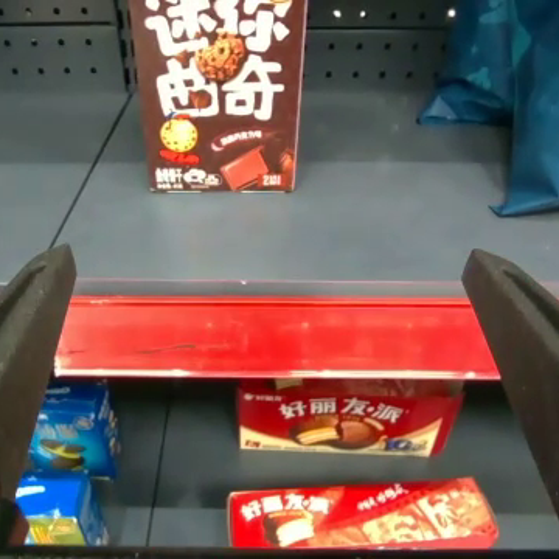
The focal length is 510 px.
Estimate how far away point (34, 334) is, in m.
0.10
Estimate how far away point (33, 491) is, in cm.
45.1
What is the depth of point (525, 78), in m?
0.33
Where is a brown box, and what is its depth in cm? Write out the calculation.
Location: (219, 48)
Edges: (140, 96), (300, 96)
Size in the image = 300 − 140 = 160 px
True size ≈ 9.4 cm
Depth = focal length × true size ÷ size in the image = 510 × 9.4 ÷ 160 = 30.0 cm
